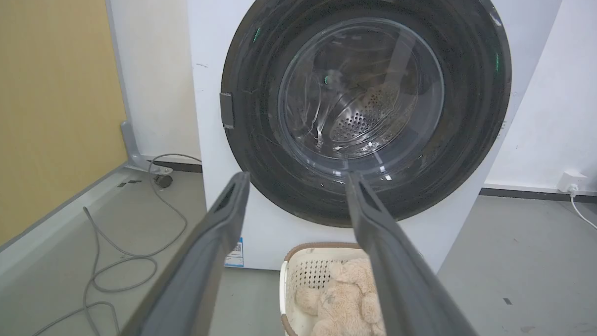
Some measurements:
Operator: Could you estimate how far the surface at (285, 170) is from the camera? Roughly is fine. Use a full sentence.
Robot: The distance between the lens and the surface at (285, 170) is 51cm.
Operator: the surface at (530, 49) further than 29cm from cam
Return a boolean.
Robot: true
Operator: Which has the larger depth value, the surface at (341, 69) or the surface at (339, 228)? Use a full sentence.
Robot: Seen from the camera, of the surface at (341, 69) and the surface at (339, 228) the further one is the surface at (339, 228).
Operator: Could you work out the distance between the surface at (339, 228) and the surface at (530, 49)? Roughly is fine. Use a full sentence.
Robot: From the surface at (339, 228) to the surface at (530, 49) it is 51cm.
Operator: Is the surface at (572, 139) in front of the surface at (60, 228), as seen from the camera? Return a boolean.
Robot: false
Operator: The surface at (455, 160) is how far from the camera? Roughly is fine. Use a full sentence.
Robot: The surface at (455, 160) is at a depth of 46cm.
